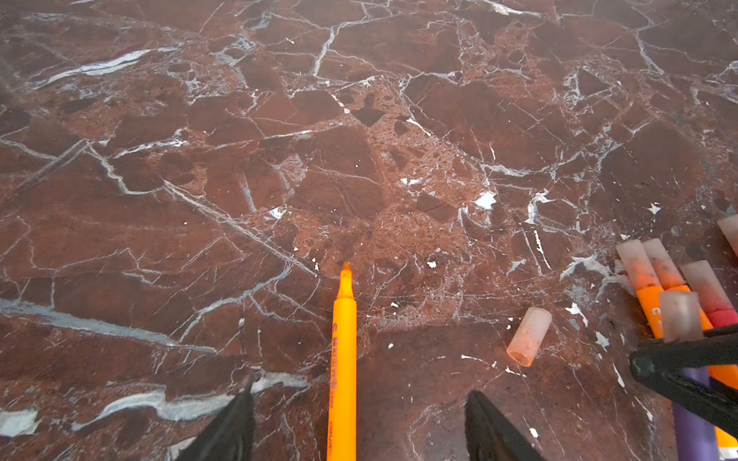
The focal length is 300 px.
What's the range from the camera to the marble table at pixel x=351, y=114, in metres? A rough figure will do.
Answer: 0.28 m.
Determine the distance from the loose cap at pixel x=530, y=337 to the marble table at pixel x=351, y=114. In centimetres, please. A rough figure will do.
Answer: 23 cm.
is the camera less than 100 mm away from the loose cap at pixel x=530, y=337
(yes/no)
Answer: No.
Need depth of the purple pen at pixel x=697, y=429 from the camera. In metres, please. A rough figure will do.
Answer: 0.16 m.
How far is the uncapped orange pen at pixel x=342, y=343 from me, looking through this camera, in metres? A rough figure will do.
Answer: 0.18 m.
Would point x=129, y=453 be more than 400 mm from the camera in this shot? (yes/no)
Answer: No.
